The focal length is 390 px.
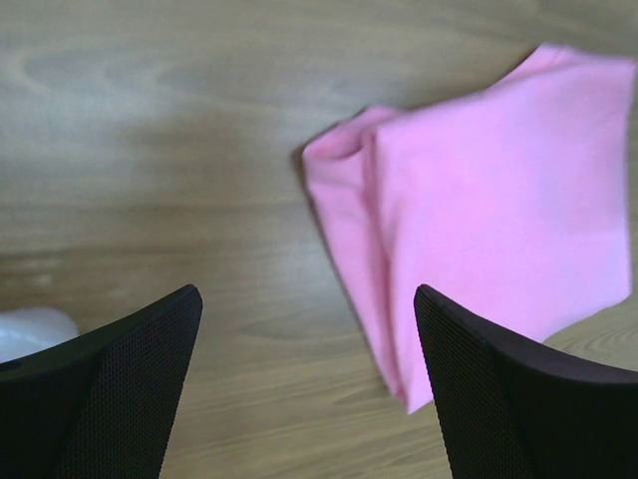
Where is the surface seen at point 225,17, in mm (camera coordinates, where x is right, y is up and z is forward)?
(-49, 116, 199)

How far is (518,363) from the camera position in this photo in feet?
0.243

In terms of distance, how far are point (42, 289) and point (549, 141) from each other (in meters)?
0.321

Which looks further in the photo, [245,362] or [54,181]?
[245,362]

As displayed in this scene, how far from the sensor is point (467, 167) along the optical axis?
0.239 m

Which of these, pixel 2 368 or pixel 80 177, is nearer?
pixel 2 368

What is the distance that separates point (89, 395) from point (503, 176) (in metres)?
0.253

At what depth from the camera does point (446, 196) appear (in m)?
0.240

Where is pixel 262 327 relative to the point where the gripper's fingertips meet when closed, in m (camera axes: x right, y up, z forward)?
(-0.031, -0.035, 0.100)

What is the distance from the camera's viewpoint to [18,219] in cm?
19.0

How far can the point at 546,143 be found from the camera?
26.3 centimetres

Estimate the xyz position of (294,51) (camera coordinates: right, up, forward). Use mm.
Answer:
(-15, 106, 214)

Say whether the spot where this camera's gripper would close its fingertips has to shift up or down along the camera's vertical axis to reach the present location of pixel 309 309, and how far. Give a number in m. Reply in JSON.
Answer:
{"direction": "down", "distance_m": 0.024}

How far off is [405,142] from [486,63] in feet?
0.327

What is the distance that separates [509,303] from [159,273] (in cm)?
23.3

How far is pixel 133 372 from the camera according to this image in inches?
3.82

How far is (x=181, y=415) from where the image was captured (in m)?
0.245

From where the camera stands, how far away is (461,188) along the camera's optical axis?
24.2 cm

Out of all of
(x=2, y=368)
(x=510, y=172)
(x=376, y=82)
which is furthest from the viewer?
(x=510, y=172)

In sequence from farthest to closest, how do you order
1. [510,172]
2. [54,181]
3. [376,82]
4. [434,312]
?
[510,172]
[376,82]
[54,181]
[434,312]

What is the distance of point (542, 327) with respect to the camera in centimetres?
28.7

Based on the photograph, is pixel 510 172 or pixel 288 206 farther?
pixel 510 172

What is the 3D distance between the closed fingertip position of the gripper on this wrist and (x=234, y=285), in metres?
0.099

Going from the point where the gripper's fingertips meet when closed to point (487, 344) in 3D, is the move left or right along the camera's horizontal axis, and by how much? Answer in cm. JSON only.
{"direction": "right", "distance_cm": 4.4}

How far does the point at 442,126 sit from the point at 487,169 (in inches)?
1.90

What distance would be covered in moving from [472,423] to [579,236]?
9.81 inches

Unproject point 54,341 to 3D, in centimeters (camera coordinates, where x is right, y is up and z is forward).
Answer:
(-13.5, -4.9, 19.4)
